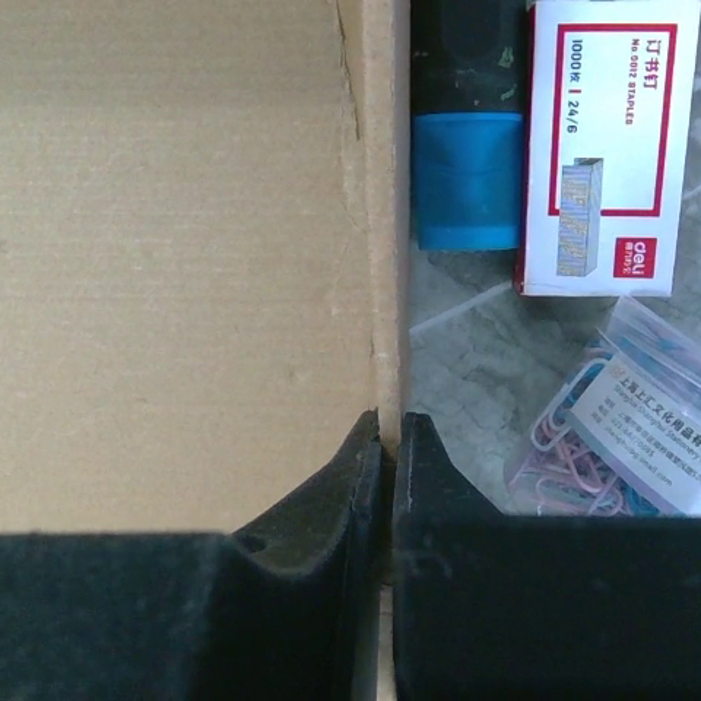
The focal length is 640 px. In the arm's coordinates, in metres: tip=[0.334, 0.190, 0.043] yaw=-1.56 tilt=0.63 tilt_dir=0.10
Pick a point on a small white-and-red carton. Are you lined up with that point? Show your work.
Small white-and-red carton: pixel (612, 47)
Going straight down, the gripper lands at: (413, 383)
Gap right in the picture ≈ 0.047 m
Gap up in the picture ≈ 0.085 m
Picture right, in the arm's axes = (cos(yaw), sin(yaw)) = (cos(-1.56), sin(-1.56)) = (0.011, -1.000)
Picture up, in the arm's axes = (-sin(yaw), cos(yaw)) = (1.000, 0.011)
Move = gap right * picture right + gap up * picture up = 0.047 * (0.011, -1.000) + 0.085 * (1.000, 0.011) = (0.086, -0.046) m
Target = tip + move = (0.334, 0.190) + (0.086, -0.046) = (0.420, 0.144) m
Distance to move = sqrt(0.086^2 + (-0.046)^2) = 0.098 m
Lined up (within 0.02 m)? 0.098 >= 0.02, so no
